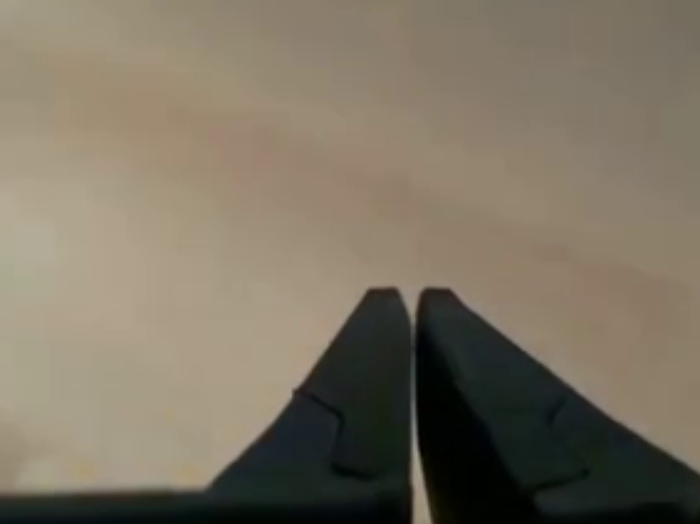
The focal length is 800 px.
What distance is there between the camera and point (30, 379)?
0.664 feet

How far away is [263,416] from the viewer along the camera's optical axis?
0.187m

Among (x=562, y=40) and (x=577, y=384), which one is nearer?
(x=577, y=384)

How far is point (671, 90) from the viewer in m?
0.202

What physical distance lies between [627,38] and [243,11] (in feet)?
0.369

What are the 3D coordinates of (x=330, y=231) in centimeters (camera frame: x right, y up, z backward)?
(-0.5, 0.8, -20.4)

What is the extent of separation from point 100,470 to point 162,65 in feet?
0.391

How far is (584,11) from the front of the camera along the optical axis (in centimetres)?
21.8

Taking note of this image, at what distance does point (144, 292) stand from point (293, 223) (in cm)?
4.2

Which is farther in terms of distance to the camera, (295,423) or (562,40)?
(562,40)

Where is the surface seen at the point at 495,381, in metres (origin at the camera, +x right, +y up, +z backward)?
(0.014, -0.011, -0.078)

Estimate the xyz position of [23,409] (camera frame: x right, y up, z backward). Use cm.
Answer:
(-8.1, -3.6, -19.9)

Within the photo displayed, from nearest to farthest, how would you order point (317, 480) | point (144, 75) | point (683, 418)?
point (317, 480) → point (683, 418) → point (144, 75)

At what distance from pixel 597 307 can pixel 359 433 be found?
0.416 feet

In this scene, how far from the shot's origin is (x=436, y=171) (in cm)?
20.5

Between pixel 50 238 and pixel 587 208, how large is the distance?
0.142 meters

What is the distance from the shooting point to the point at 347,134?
0.215 m

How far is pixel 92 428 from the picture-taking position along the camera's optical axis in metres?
0.193

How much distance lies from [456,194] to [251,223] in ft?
0.175

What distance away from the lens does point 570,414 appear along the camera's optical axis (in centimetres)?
7.1

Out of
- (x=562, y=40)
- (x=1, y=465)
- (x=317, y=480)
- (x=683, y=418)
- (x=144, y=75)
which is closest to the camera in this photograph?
(x=317, y=480)

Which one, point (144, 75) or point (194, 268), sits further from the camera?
point (144, 75)

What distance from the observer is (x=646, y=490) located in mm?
59
